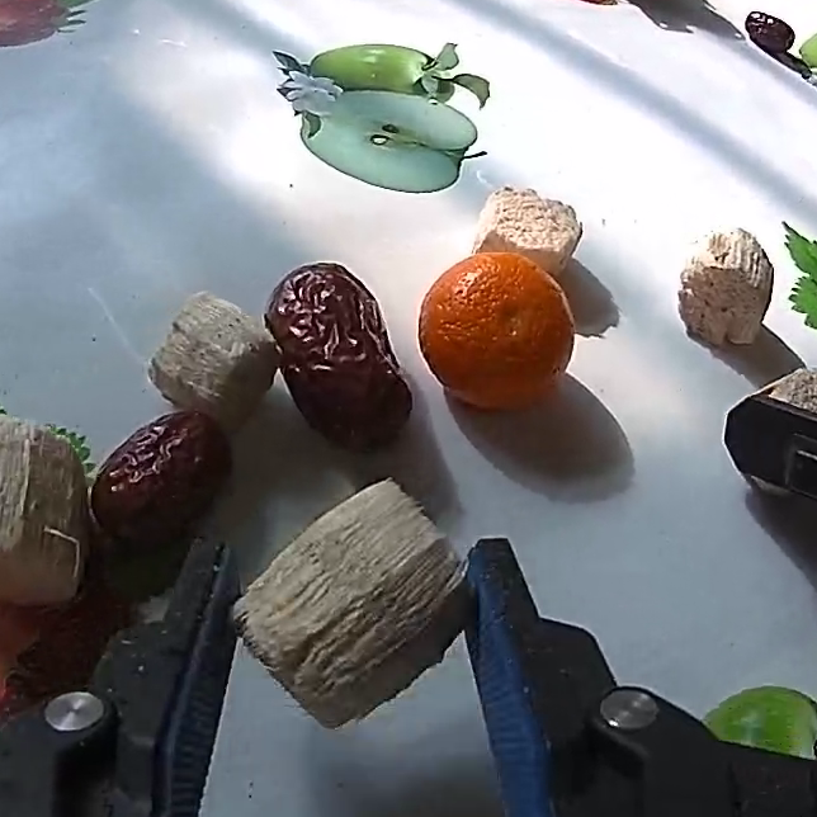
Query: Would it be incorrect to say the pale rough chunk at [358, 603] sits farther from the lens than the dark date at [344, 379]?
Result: Yes.
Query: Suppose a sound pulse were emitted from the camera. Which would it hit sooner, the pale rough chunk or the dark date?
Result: The pale rough chunk.
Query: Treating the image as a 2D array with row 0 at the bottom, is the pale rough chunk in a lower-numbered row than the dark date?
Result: Yes.
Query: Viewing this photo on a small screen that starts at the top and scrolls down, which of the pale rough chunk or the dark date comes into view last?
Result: The pale rough chunk.
